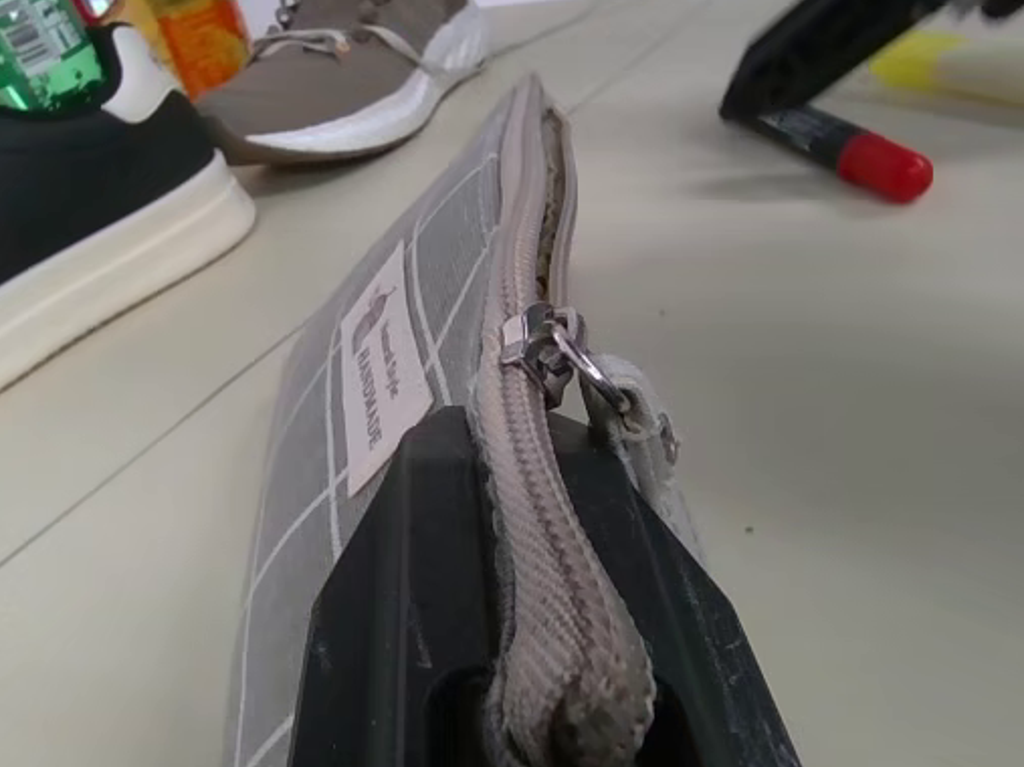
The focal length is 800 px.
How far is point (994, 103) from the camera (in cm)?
31.6
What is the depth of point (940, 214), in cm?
25.9
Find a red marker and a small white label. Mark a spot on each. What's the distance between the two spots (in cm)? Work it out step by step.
Red marker: pixel (857, 154), depth ≈ 28.5 cm
Small white label: pixel (386, 400), depth ≈ 13.7 cm
Offset across the image ≈ 18.3 cm
Depth offset = 28.5 − 13.7 = 14.8 cm
Total distance = √(offset across the image² + depth offset²) = √(18.3² + 14.8²) = 23.5 cm
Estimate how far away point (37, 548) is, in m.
0.24
